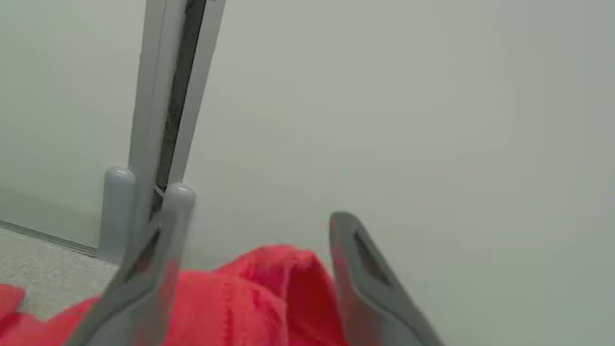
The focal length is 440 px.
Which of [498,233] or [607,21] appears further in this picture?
[498,233]

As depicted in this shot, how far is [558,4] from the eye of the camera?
1.361 ft

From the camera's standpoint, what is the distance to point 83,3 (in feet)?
1.408

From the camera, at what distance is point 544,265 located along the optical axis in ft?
1.848

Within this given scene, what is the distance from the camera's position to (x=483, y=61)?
1.463ft

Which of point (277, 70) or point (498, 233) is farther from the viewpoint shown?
point (498, 233)

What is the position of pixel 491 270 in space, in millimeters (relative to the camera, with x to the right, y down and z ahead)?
(230, 123, 574)

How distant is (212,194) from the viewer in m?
0.558

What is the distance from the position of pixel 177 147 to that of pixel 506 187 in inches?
14.97

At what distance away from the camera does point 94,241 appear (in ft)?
1.935

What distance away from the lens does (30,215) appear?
57.0cm

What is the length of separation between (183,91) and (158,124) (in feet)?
0.157

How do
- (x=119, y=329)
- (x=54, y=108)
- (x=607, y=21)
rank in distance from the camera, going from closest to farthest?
(x=119, y=329) → (x=607, y=21) → (x=54, y=108)

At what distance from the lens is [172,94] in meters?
0.494

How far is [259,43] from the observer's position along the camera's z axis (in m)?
0.453

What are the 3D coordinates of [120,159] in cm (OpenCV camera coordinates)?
(-22.8, -1.8, 52.0)

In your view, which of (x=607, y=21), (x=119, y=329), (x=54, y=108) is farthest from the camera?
(x=54, y=108)

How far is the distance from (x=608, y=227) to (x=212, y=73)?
47.6 cm

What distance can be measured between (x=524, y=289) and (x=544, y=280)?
2.7cm

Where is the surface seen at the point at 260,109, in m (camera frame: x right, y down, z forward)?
(-0.053, -0.070, 0.491)

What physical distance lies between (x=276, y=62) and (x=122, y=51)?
162 millimetres

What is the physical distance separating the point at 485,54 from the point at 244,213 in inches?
12.77
